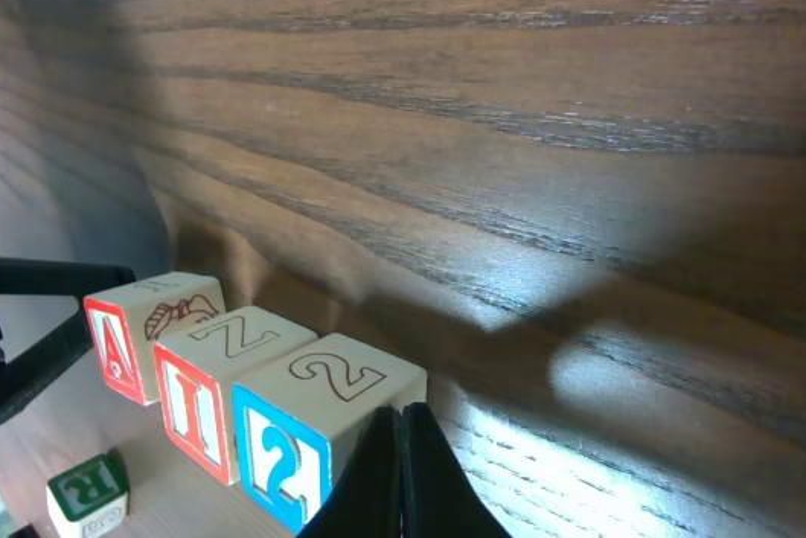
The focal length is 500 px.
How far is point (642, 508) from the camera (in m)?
0.084
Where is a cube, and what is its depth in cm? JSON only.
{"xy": [305, 401], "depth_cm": 9.5}
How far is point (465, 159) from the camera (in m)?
0.090
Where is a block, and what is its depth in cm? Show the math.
Position in the image: (207, 355)
Opposite edges: (178, 446), (255, 307)
Size in pixels = sqrt((255 - 178)^2 + (446 - 307)^2) = 159 px
Real size: about 4.0 cm
Depth = focal length * real size / size in pixels = 500 * 4.0 / 159 = 12.6 cm
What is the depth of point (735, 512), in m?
0.075
